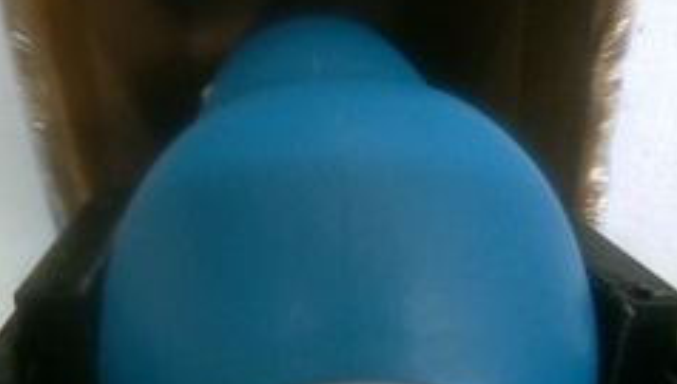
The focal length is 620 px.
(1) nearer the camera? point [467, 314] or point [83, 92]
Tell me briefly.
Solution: Looks like point [467, 314].
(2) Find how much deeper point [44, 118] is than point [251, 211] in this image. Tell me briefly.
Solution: Point [44, 118] sits 0.033 metres further back.
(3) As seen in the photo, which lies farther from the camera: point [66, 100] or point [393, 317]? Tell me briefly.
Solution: The more distant is point [66, 100].
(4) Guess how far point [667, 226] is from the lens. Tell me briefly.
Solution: Maybe 0.300 metres.
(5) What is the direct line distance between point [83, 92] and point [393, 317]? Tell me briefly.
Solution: Roughly 0.084 metres in a straight line.
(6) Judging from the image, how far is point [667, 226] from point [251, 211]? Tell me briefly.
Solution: That's roughly 0.278 metres.
